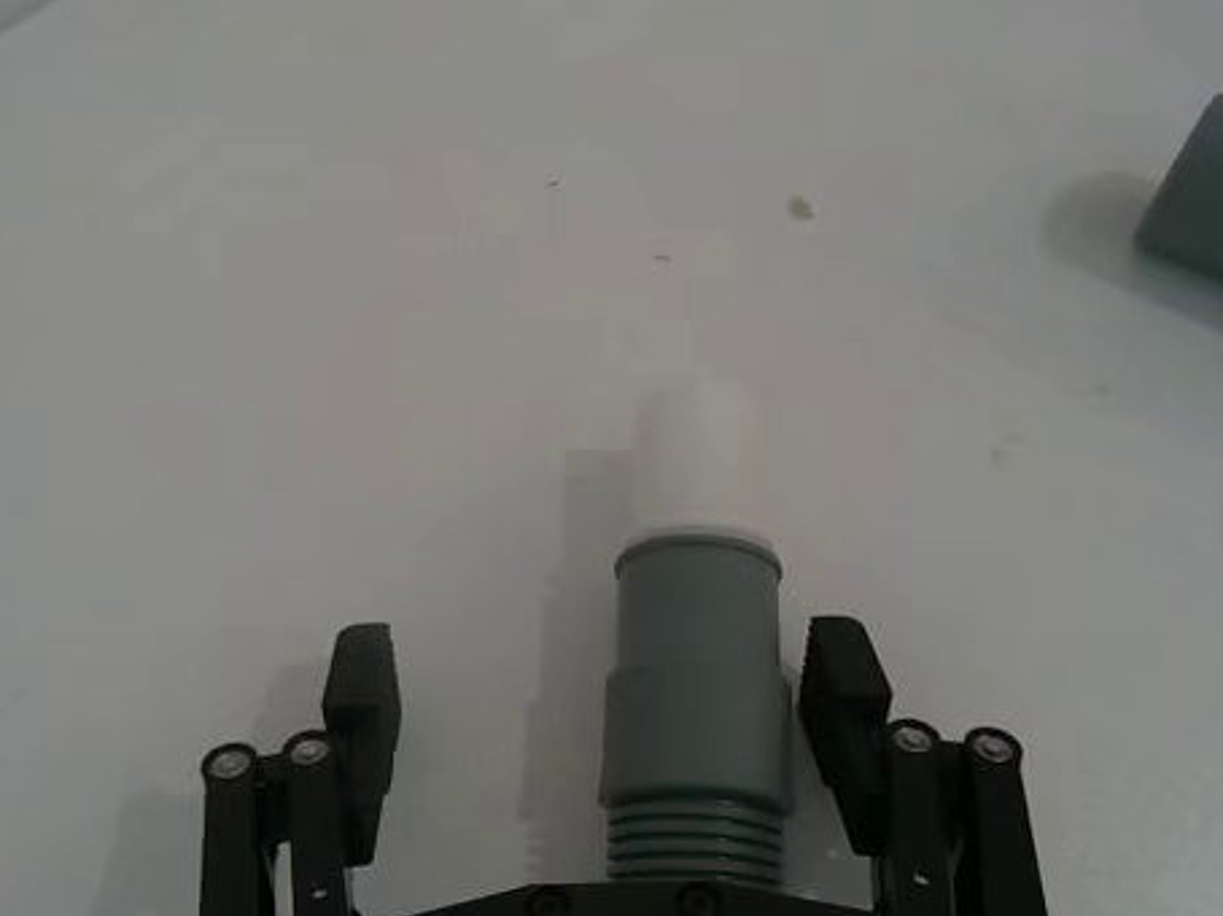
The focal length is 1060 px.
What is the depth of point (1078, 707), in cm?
15.2
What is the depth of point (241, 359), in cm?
19.8
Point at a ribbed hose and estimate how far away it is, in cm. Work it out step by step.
Pixel: (664, 839)
Edge pixels: (608, 836), (783, 846)
Span in the image = √((783 − 608)² + (846 − 836)²) = 175 px
Actual span ≈ 2.3 cm
Distance from the camera = focal length × actual span / span in the image = 1060 × 2.3 / 175 = 13.9 cm
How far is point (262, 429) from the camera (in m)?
0.190
